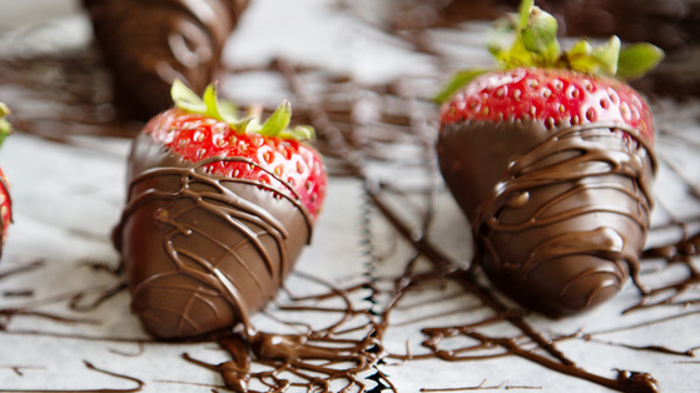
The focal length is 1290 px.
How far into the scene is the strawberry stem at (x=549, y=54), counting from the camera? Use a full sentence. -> The range from the camera to the strawberry stem at (x=549, y=54) is 0.210 m.
